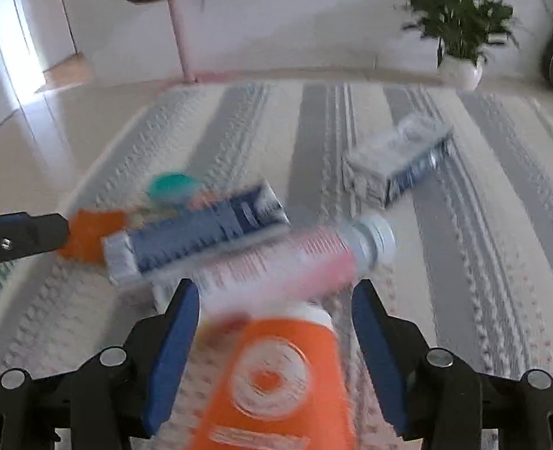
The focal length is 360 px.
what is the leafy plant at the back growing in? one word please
pot
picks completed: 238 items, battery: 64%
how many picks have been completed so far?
238 items
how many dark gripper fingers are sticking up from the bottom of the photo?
two fingers
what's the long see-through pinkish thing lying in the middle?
it's a pink, see-through tube-shaped container lying on its side.
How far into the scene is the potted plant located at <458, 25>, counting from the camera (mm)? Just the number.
1106
